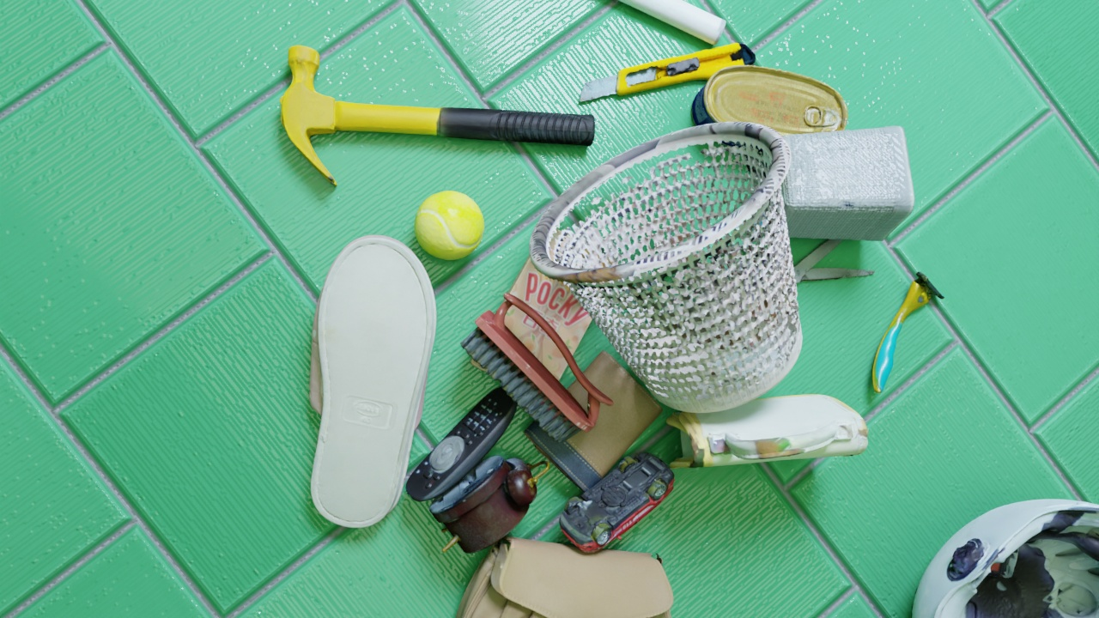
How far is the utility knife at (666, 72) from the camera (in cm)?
80.3
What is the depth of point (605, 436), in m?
0.75
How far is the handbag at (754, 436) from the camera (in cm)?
71.4
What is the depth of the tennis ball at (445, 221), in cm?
74.5
